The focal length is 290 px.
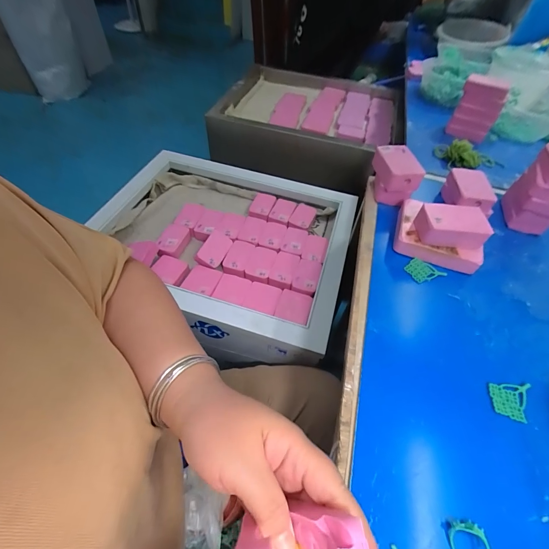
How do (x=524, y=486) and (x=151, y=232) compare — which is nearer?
(x=524, y=486)

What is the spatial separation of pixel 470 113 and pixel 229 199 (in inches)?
20.18

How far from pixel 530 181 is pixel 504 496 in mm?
354

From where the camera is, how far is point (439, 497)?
218 millimetres

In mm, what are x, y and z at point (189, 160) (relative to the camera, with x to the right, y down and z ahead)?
(-209, -281, 718)

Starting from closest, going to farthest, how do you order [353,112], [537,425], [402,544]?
[402,544] → [537,425] → [353,112]

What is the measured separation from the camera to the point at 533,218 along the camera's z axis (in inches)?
14.94

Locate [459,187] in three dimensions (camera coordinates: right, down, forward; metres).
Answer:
(0.250, -0.118, 0.395)

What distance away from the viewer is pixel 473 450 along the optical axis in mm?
239

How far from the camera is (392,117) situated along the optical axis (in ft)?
2.693

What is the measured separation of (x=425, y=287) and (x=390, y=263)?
0.048 metres

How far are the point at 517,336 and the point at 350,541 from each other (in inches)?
11.05

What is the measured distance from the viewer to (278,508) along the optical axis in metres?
0.153

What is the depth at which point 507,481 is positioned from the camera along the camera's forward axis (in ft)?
0.745

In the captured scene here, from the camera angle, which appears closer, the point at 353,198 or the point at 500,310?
the point at 500,310

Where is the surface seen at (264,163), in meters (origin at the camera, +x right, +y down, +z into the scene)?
(-0.030, -0.341, 0.898)

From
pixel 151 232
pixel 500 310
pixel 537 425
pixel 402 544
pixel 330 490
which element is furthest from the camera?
pixel 151 232

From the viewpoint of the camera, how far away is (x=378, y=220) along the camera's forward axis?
40.6 cm

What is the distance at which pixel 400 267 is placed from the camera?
354 mm

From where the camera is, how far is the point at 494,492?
0.222 meters

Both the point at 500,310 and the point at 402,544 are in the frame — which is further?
the point at 500,310

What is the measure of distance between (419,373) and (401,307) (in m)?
0.072

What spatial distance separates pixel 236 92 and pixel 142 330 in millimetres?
855
